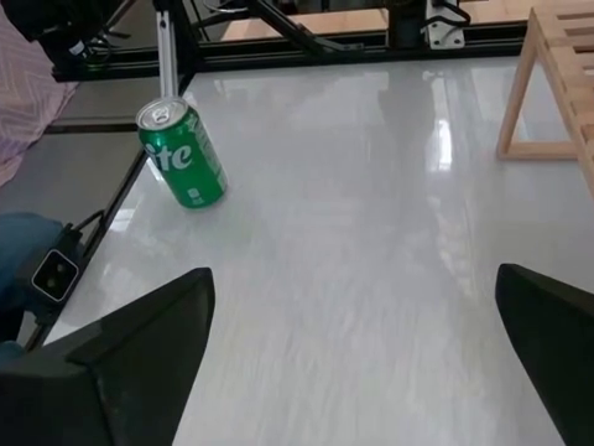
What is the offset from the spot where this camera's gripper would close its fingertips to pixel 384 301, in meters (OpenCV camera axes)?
(0.070, 0.058, 0.278)

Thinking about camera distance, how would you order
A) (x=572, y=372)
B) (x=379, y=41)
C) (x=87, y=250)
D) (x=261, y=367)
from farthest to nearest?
(x=379, y=41), (x=87, y=250), (x=261, y=367), (x=572, y=372)

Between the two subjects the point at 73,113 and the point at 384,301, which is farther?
the point at 73,113

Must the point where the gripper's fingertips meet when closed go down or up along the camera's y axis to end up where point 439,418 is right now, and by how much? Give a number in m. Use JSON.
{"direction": "down", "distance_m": 0.136}

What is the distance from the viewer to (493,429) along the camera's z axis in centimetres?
30.1

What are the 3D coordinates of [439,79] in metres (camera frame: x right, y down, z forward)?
(0.218, -0.217, 0.601)

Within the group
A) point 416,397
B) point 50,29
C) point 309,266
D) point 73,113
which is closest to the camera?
point 416,397

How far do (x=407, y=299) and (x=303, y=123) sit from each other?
0.316 m

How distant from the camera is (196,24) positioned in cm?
70.5

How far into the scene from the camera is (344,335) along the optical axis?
1.223 feet

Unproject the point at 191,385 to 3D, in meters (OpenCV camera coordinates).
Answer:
(-0.025, 0.038, 0.095)

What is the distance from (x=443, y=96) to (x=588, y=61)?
11.40 inches

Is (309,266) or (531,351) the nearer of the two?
(531,351)

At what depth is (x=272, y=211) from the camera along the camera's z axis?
0.489 meters

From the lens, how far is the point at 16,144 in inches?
73.83

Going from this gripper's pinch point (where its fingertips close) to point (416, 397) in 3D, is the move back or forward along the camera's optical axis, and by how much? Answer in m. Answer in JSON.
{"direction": "forward", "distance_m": 0.218}

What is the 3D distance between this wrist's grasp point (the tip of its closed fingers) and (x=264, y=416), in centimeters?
27.5

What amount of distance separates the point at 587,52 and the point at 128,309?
1.262 ft

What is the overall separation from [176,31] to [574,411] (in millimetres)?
755

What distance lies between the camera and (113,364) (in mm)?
66

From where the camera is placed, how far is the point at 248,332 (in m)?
0.392

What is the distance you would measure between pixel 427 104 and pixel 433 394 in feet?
1.315

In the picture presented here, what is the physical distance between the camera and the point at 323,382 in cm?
34.8

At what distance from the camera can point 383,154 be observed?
52.0 centimetres

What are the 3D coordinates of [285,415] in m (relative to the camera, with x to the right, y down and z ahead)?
(-0.010, 0.161, 0.337)

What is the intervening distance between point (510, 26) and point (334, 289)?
0.529 m

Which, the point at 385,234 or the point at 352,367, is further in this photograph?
the point at 385,234
